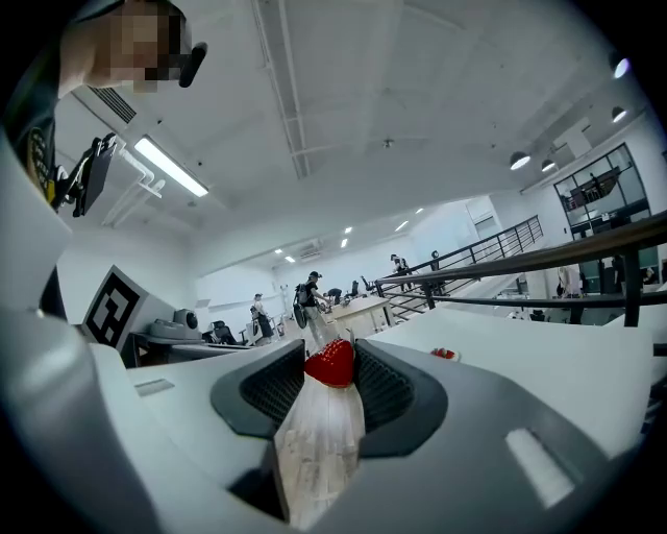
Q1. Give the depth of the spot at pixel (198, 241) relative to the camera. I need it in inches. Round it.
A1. About 112 in

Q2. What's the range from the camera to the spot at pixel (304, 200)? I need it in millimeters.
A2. About 2985 mm

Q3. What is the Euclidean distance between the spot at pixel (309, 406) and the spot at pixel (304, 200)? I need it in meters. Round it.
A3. About 3.30 m

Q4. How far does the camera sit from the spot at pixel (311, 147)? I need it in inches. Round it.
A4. About 95 in

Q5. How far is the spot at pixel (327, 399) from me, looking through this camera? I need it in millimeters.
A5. About 1482 mm

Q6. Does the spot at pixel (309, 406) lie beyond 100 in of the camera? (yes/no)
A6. No

